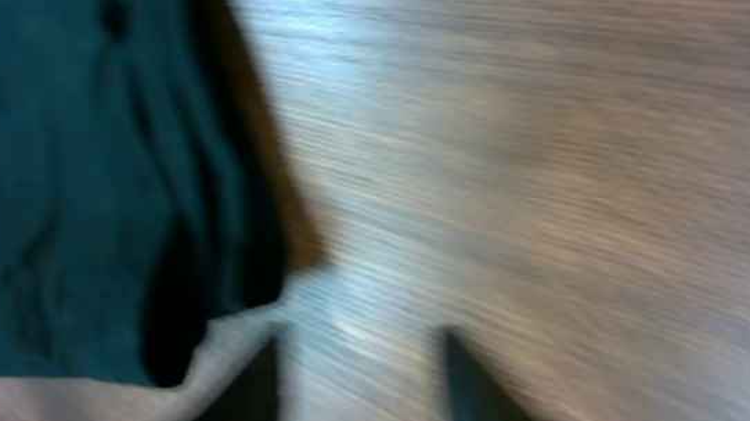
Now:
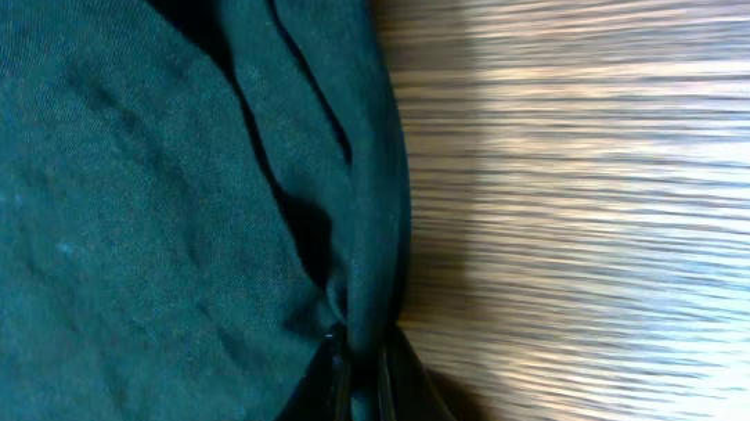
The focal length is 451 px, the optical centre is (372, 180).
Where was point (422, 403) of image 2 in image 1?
on the gripper
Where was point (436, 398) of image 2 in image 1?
on the gripper
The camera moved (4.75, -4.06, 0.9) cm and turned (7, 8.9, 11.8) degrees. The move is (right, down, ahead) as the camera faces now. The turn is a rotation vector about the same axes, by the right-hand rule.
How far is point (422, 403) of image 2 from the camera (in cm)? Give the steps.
Match in image 1: it moves with the camera, so can't triangulate
Depth ≈ 6.1 cm
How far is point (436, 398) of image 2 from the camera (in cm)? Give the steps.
Match in image 1: it moves with the camera, so can't triangulate
Depth ≈ 6.2 cm
